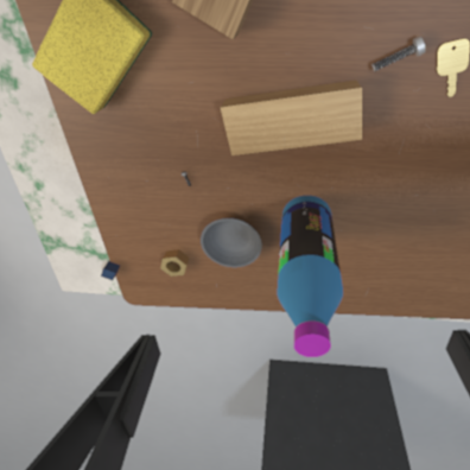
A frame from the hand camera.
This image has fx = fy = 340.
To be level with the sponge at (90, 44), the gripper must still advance 0.26 meters.
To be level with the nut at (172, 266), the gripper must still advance 0.29 meters.
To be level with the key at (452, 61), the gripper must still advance 0.27 meters.
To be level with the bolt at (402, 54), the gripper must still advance 0.26 meters.
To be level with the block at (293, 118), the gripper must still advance 0.25 meters.
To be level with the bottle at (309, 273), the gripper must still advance 0.15 meters.
